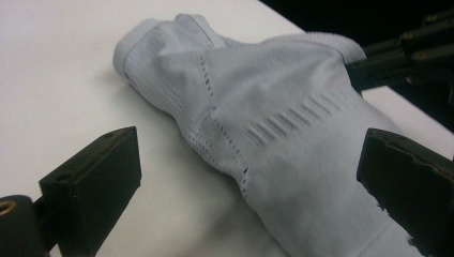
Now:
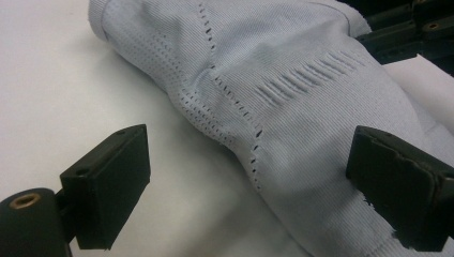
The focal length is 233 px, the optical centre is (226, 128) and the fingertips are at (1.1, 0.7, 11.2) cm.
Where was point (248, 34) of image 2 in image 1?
[244, 78]
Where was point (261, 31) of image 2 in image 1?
[256, 73]
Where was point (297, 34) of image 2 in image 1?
[287, 75]
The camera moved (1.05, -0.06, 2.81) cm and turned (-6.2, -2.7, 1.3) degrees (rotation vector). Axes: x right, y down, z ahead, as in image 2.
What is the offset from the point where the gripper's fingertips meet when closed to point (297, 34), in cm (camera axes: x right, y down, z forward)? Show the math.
Match in image 1: (287, 75)
Lens distortion: small, but there's too little parallax to triangulate reliably
Depth: about 13.9 cm
Right of the camera = (x - centre x) * depth / focal length = (297 - 226) * 13.9 / 233 = 4.2 cm
Down from the camera = (y - centre y) * depth / focal length = (34 - 128) * 13.9 / 233 = -5.6 cm
From the fingertips = (right, down, depth) - fingertips = (4.2, -5.6, 13.9) - (1.1, 0.7, 11.2) = (3.1, -6.3, 2.7) cm
Would closing now pinch that exact spot? no
